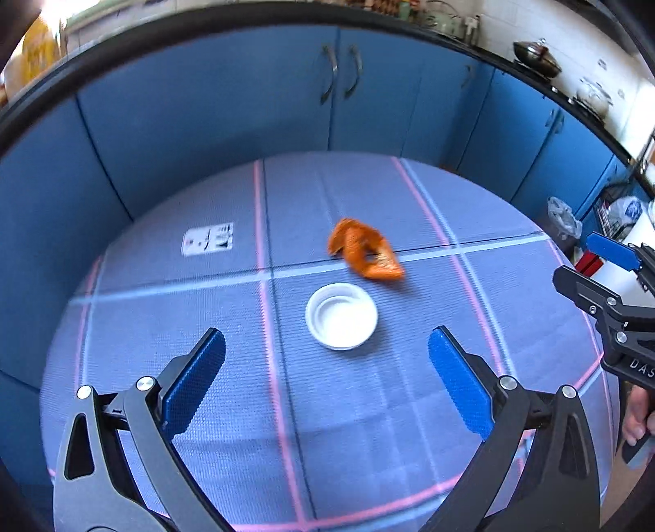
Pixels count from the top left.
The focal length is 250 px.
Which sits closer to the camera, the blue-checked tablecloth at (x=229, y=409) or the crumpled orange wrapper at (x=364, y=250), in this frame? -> the blue-checked tablecloth
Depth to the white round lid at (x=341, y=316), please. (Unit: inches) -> 5.9 inches
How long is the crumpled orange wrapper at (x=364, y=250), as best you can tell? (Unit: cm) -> 5.8 centimetres
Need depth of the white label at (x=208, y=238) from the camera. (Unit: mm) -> 184 millimetres
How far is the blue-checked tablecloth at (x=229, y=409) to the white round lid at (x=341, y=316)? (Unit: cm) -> 8.7 centimetres
